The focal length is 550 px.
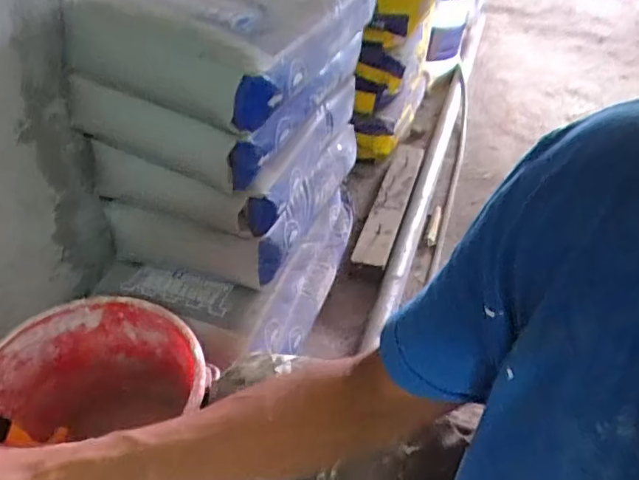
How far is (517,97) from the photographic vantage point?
176.0cm

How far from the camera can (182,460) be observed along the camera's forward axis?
0.369m

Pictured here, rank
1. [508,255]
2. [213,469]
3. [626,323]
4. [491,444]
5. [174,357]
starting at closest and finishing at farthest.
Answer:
[626,323] < [508,255] < [491,444] < [213,469] < [174,357]

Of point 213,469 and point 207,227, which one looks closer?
point 213,469

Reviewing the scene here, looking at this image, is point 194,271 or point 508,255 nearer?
point 508,255

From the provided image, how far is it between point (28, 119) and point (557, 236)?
26.41 inches

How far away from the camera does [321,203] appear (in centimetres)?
99.6

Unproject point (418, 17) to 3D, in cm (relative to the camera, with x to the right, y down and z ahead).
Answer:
(24.4, -55.0, 135.8)

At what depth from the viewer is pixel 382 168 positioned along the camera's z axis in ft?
4.910

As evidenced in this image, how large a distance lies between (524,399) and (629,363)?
2.62 inches

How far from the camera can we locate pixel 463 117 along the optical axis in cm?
168.8

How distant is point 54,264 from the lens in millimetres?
827

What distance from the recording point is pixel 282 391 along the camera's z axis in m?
0.405

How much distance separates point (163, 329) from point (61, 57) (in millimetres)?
393

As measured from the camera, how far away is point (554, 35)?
2.034 metres

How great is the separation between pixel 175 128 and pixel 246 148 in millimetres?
96

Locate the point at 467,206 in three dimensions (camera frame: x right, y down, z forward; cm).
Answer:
(38.0, -8.6, 141.2)

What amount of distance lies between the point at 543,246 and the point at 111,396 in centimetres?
76.0

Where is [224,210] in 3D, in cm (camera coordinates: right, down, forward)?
(-13.0, -4.1, 75.5)

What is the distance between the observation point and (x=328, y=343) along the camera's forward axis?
1.033 meters

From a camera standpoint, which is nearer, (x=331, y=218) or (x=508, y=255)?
(x=508, y=255)

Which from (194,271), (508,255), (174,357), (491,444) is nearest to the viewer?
(508,255)

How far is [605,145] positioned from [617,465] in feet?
0.467
